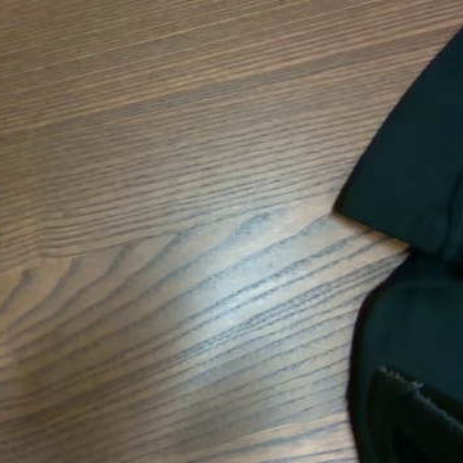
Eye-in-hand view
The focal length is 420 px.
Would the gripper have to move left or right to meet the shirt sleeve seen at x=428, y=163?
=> right
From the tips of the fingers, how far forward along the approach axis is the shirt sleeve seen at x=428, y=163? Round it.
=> 17 cm
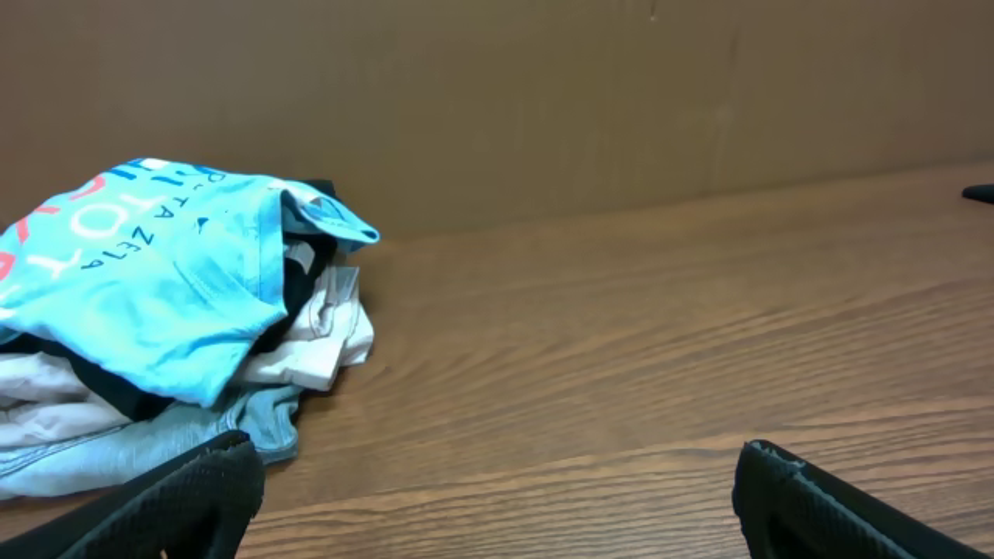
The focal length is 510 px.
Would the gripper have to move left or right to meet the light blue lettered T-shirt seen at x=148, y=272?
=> left
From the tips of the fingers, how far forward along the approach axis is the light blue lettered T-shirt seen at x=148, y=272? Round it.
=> 22 cm
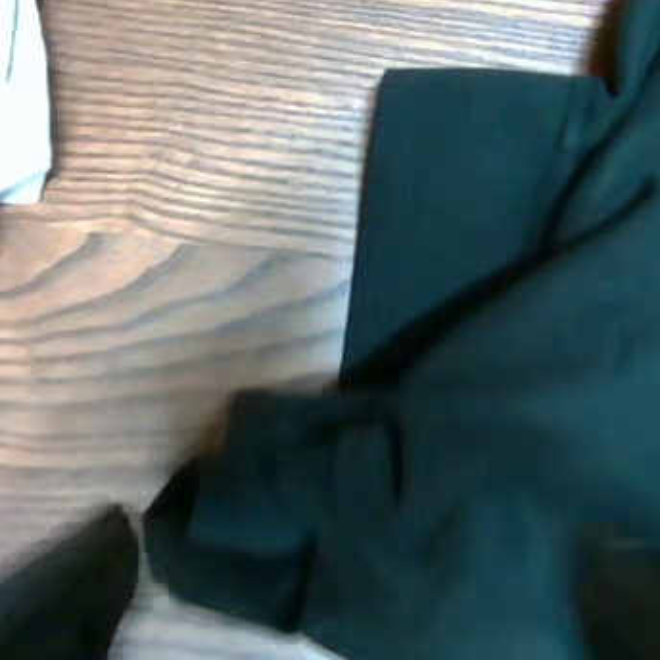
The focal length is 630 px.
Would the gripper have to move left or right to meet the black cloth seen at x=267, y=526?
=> left
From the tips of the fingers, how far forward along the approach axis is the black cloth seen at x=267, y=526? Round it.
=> 8 cm
